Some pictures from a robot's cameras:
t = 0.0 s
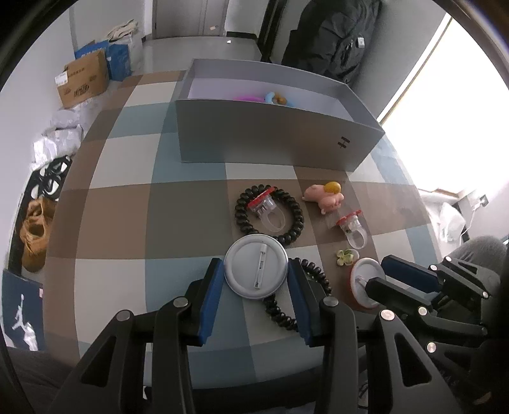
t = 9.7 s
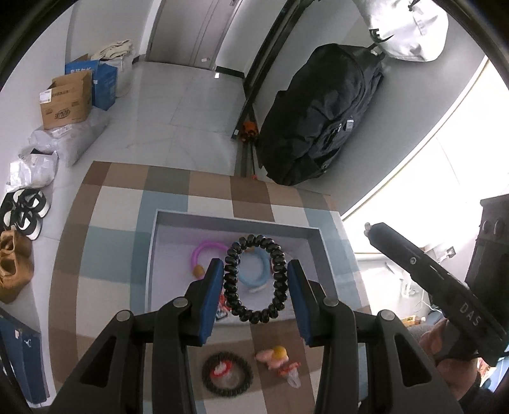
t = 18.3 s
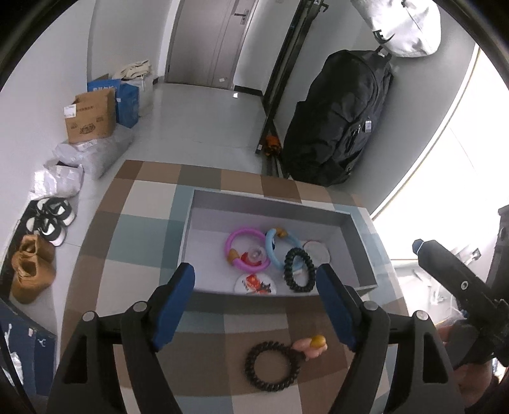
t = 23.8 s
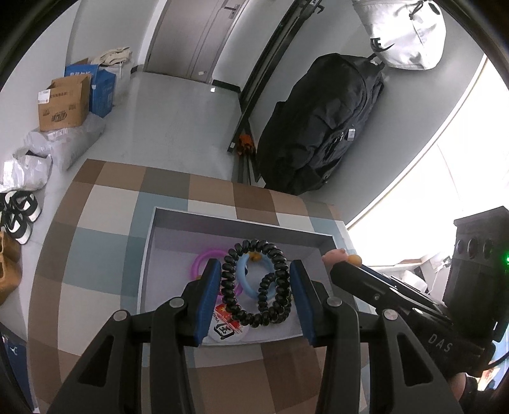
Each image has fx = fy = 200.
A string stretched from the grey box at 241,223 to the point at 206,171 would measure 84.0 centimetres.
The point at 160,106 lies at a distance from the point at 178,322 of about 155.2 centimetres.
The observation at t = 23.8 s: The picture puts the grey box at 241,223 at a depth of 16.4 centimetres.
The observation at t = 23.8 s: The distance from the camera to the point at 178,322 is 6.7 centimetres.
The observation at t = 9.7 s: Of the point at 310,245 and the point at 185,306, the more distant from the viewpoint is the point at 310,245.
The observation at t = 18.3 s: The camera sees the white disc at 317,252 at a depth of 24.1 centimetres.
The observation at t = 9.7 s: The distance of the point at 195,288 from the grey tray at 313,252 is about 17.2 centimetres.
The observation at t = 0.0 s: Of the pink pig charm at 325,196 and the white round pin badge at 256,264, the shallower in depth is the white round pin badge.
